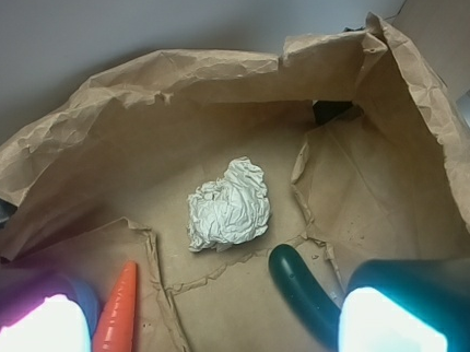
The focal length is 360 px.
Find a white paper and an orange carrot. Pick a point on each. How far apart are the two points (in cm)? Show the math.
White paper: pixel (230, 204), depth ~ 20.2 cm
Orange carrot: pixel (114, 348), depth ~ 19.9 cm
Offset across the image ~ 10.3 cm
Depth offset = 20.2 - 19.9 = 0.3 cm
Straight-line distance = sqrt(offset across the image**2 + depth offset**2) = sqrt(10.3**2 + 0.3**2) = 10.3 cm
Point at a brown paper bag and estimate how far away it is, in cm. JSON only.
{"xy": [390, 184], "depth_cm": 23.4}
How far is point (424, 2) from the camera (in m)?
0.232
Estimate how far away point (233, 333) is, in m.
0.219
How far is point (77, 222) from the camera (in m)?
0.237
